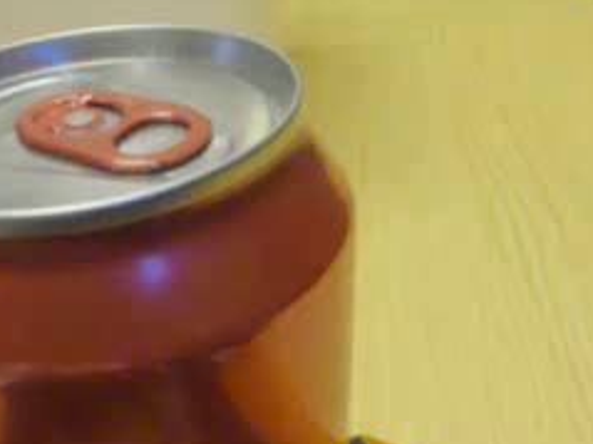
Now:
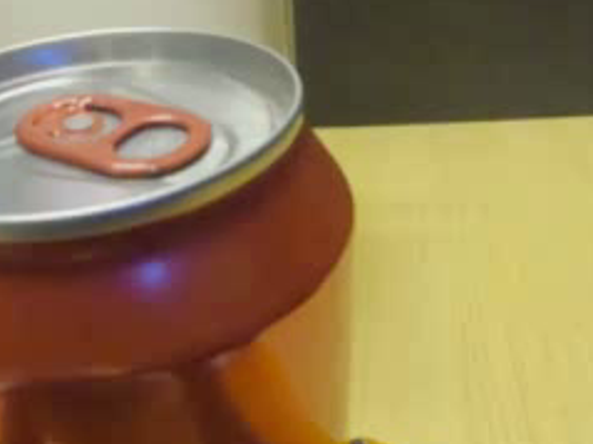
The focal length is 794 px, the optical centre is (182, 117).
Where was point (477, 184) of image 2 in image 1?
[454, 5]
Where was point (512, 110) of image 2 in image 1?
out of view
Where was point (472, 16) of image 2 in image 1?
out of view
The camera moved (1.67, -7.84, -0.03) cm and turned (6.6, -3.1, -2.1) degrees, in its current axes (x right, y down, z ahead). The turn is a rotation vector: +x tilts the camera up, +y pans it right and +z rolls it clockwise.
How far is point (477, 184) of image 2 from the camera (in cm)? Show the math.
Same point in image 1: (454, 5)
Lens distortion: too large to triangulate
Depth ≈ 56.0 cm
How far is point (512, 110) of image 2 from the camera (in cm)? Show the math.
Same point in image 1: out of view, so can't triangulate
Depth ≈ 68.7 cm
